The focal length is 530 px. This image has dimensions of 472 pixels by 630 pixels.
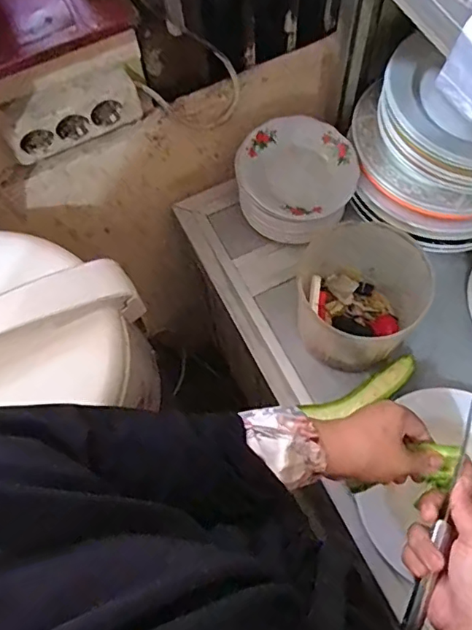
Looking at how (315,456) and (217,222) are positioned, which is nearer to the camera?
(315,456)

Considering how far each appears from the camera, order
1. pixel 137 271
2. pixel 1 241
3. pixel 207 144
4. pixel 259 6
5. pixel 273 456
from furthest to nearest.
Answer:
1. pixel 137 271
2. pixel 207 144
3. pixel 259 6
4. pixel 1 241
5. pixel 273 456

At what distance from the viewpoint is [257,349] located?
0.698 metres

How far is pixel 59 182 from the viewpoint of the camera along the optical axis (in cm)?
67.8

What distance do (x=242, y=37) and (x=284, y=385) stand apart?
44.8 centimetres

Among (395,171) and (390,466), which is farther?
(395,171)

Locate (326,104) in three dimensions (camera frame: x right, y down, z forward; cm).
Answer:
(12.7, -29.7, 73.6)

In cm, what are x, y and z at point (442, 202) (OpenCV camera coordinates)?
(26.3, -14.3, 66.2)

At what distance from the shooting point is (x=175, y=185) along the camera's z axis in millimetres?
776

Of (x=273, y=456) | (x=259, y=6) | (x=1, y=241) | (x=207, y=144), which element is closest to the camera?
(x=273, y=456)

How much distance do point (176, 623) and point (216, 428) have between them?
203mm

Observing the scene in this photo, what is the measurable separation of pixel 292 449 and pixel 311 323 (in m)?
0.220

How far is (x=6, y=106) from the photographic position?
23.02 inches

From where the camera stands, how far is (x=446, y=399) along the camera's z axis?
0.620 meters

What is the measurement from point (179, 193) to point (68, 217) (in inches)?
6.33

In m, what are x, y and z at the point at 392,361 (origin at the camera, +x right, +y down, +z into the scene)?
(0.197, 0.059, 0.663)

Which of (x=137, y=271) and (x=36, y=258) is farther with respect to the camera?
(x=137, y=271)

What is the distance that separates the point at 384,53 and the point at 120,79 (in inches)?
13.41

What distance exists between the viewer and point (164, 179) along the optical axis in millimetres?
757

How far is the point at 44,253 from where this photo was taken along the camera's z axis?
0.577 metres

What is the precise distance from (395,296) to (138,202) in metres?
0.382

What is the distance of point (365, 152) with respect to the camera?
68.4cm

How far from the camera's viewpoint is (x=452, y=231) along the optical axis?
68.8 centimetres
